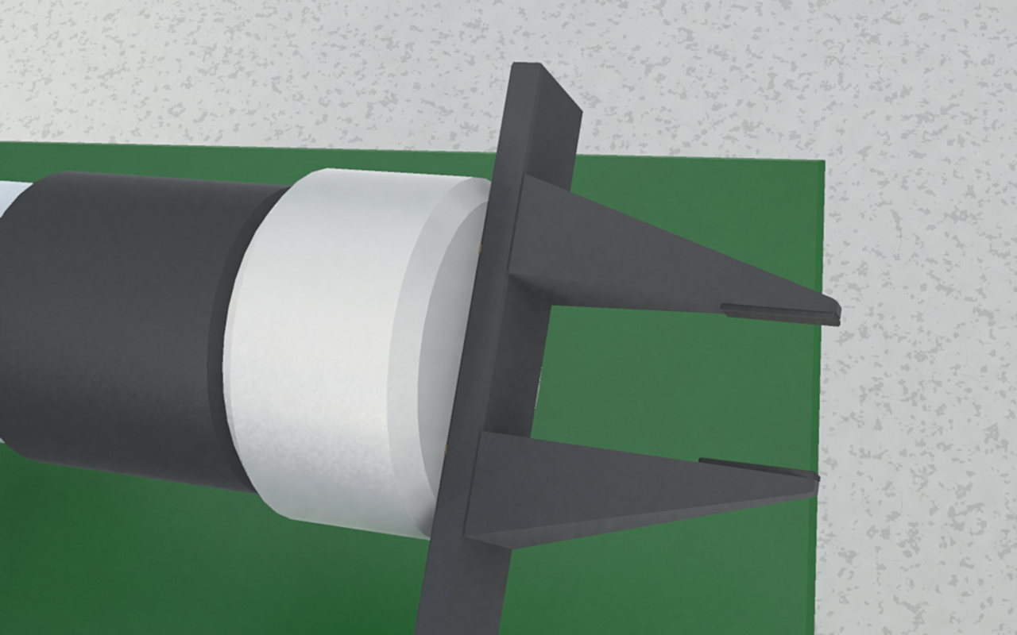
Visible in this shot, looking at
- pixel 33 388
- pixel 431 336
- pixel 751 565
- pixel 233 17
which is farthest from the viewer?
pixel 233 17

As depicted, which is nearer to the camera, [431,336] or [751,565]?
[431,336]

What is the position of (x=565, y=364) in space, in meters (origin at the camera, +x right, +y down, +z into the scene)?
(0.014, 0.012, 0.397)

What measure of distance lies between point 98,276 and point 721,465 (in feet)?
0.358

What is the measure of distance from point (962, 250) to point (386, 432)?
3.910 feet

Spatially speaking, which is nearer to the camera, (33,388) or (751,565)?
(33,388)

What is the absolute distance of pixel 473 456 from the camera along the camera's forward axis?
0.259m

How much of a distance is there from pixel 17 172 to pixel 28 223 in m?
0.175

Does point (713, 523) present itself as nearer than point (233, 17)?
Yes

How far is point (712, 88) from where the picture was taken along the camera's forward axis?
58.36 inches

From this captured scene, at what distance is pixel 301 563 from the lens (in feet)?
1.247

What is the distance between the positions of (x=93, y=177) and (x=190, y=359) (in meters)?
0.050

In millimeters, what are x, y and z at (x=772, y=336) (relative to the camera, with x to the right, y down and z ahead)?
(65, 5, 394)

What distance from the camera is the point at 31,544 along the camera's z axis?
1.283 ft

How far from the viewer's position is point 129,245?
0.273m

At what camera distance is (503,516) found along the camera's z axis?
0.256 m

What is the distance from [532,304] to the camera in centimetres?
27.6

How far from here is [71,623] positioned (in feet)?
1.246

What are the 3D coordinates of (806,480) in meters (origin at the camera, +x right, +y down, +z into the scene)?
(0.046, 0.025, 0.249)

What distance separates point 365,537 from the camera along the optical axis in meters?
0.381

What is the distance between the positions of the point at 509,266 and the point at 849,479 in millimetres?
1060

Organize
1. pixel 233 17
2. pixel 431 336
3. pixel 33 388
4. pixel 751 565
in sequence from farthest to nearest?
pixel 233 17 > pixel 751 565 > pixel 33 388 > pixel 431 336

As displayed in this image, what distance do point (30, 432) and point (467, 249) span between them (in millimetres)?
87
